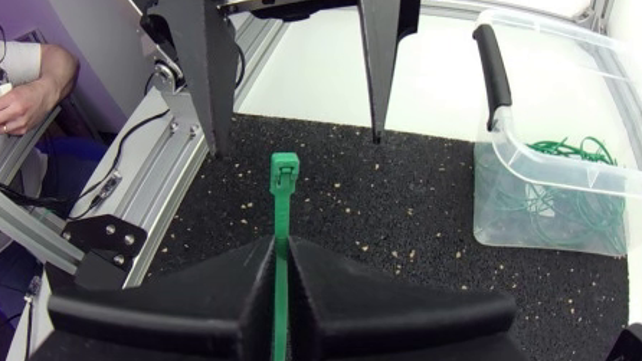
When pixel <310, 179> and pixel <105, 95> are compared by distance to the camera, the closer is pixel <310, 179>.
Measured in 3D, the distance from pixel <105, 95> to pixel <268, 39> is forty-five inches.
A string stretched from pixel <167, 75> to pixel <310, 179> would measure nine inches.
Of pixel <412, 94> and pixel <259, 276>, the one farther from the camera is pixel <412, 94>.
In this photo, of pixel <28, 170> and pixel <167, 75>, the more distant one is pixel <28, 170>.
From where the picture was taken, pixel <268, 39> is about twenty-two inches away.
